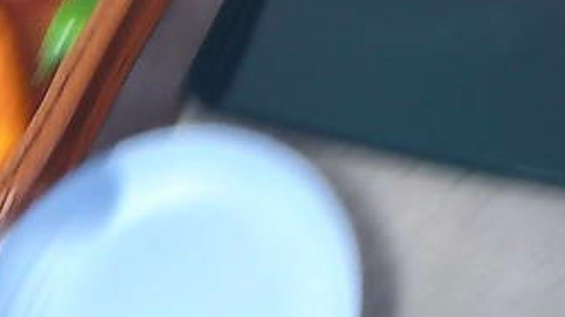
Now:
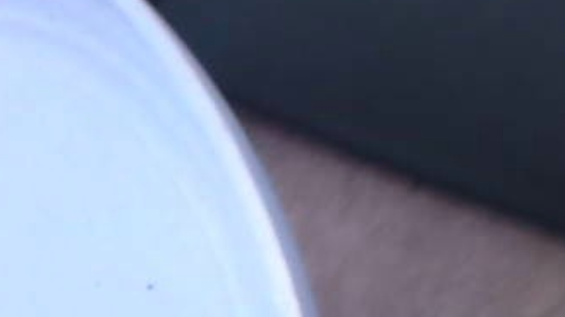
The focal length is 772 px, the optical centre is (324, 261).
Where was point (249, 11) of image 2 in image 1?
[316, 58]
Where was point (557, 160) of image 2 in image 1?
out of view
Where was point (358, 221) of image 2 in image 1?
[420, 209]
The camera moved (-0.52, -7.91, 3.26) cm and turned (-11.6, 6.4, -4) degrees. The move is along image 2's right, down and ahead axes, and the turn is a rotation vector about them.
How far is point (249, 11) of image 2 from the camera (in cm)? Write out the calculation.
Match in image 1: (316, 58)
Lens distortion: small
With the camera's turn undone = (316, 58) rotated by (11.6, -6.4, 4) degrees = (246, -126)
Parallax in y = -126 − 11 = -137 px
Pixels from centre = -126 − 261 = -387 px
Depth = (focal length × move down − pixels from centre × move ahead) ÷ parallax = (772 × (-7.91) − (-387) × 3.26) ÷ (-137) = (-6106.52 − (-1261.62)) ÷ (-137) = -4844.9 ÷ (-137) = 35.4 cm
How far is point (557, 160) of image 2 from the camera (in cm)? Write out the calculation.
Match in image 1: out of view, so can't triangulate
Depth by eye ≈ 30.7 cm
